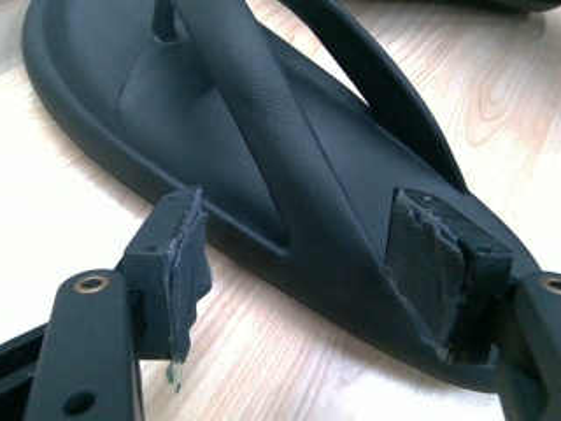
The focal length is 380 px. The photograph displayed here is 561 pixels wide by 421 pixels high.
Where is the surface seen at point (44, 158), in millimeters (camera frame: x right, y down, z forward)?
(-100, -22, 155)

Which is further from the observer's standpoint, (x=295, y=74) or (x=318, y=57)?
(x=318, y=57)

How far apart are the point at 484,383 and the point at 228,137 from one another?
0.490 ft

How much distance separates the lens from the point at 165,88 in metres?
0.169

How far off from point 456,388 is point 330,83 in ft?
0.513

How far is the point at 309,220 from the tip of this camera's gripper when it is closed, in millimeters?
28

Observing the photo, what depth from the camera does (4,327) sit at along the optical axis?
12.7 centimetres

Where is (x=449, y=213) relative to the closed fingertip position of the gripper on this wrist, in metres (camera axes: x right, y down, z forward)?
(0.035, -0.001, -0.022)

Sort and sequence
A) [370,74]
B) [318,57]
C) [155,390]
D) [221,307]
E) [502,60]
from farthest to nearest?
[502,60]
[318,57]
[370,74]
[221,307]
[155,390]

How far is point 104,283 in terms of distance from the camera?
2.59 inches

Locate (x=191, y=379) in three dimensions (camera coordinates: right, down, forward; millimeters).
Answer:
(-33, 64, 141)

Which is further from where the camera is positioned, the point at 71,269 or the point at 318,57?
the point at 318,57

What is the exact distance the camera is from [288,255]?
14.4 cm

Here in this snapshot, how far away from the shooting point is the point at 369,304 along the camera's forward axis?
0.147 m

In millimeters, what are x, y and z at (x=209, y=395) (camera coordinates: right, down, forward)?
(-27, 69, 141)

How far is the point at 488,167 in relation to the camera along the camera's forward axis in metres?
0.247

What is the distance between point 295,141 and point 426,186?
8.4cm

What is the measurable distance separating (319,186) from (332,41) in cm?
8.0

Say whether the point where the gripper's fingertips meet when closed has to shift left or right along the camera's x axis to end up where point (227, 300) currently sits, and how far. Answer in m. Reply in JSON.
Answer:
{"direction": "left", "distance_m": 0.026}

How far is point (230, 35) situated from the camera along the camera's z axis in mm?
137

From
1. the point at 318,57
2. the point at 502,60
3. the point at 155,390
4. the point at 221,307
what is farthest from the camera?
the point at 502,60

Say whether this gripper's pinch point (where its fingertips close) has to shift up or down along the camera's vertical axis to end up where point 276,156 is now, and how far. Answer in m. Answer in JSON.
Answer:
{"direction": "up", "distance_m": 0.021}

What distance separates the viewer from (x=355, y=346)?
0.168 meters

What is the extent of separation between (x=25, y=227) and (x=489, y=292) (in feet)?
0.508

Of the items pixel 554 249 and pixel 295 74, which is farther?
pixel 554 249

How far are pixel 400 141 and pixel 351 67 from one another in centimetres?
4.3

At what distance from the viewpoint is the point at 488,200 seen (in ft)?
0.769
